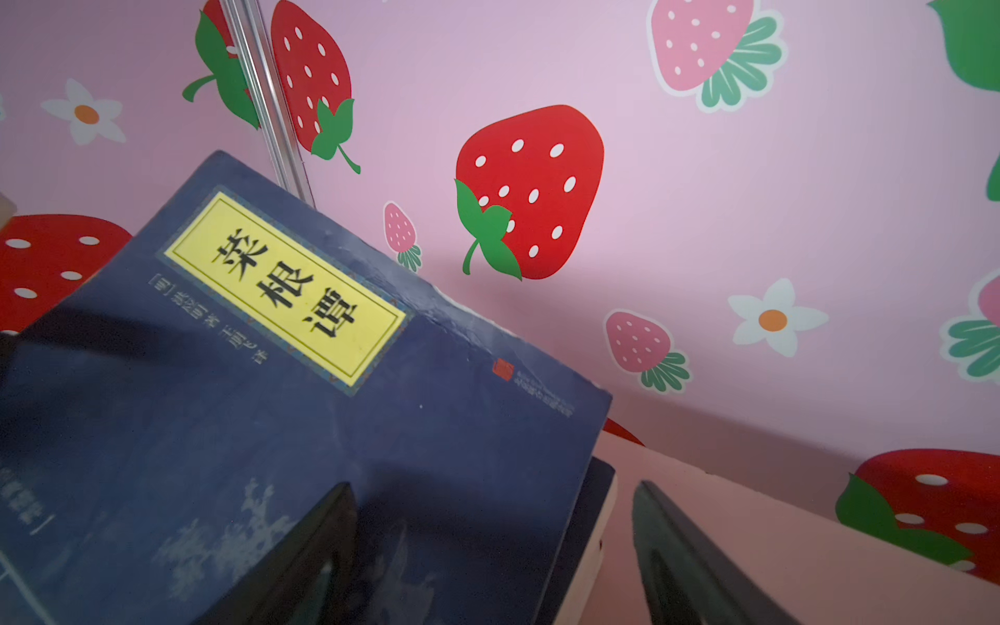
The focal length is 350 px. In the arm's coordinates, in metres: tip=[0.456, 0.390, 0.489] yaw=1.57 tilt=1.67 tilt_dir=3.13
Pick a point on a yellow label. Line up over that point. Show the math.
Yellow label: at (251, 263)
Where the gripper would land: (494, 540)
Gap right in the image ≈ -0.079 m
Gap up in the image ≈ 0.050 m
Image right, in the arm's axes = (cos(yaw), sin(yaw)) = (cos(1.57), sin(1.57)) = (0.001, 1.000)
Image up, in the arm's axes = (-sin(yaw), cos(yaw)) = (-1.000, 0.001)
Move = gap right × image right + gap up × image up = -0.079 × (0.001, 1.000) + 0.050 × (-1.000, 0.001) = (-0.050, -0.079) m
New position = tip + move = (0.456, 0.390) + (-0.050, -0.079) = (0.406, 0.311) m
Distance to move = √((-0.050)² + (-0.079)²) = 0.093 m
Lined up to begin with (within 0.02 m)? 0.093 ≥ 0.02, so no
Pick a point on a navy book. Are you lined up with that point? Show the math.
Navy book: at (254, 367)
Where the gripper would land: (494, 540)
Gap right in the image ≈ -0.071 m
Gap up in the image ≈ 0.026 m
Image right, in the arm's axes = (cos(yaw), sin(yaw)) = (cos(1.57), sin(1.57)) = (0.001, 1.000)
Image up, in the arm's axes = (-sin(yaw), cos(yaw)) = (-1.000, 0.001)
Move = gap right × image right + gap up × image up = -0.071 × (0.001, 1.000) + 0.026 × (-1.000, 0.001) = (-0.026, -0.071) m
New position = tip + move = (0.456, 0.390) + (-0.026, -0.071) = (0.430, 0.319) m
Distance to move = √((-0.026)² + (-0.071)²) = 0.076 m
Lined up (within 0.02 m)? 0.076 ≥ 0.02, so no
